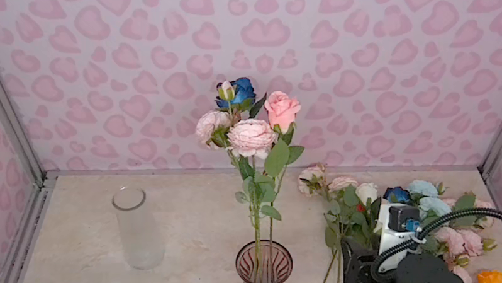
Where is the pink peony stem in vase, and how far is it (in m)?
(245, 138), 0.720 m
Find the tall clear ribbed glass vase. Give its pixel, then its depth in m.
(131, 198), 0.918 m
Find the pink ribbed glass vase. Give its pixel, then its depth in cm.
(263, 265), 84.8 cm
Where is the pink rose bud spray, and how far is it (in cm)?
(314, 179), 116.7 cm
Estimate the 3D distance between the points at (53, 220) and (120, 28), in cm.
48.2
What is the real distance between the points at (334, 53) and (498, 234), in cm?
56.6
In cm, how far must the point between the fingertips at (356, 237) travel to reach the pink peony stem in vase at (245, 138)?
23.3
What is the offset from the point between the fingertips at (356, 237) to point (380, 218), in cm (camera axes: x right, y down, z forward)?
0.7, -3.1, -9.6
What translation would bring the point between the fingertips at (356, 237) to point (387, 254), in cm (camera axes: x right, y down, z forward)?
0.5, 1.4, -13.8
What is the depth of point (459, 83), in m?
1.079
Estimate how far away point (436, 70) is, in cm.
105.5
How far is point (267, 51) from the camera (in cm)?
101.9
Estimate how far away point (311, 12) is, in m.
0.949
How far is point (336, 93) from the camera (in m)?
1.100
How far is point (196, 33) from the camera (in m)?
0.982
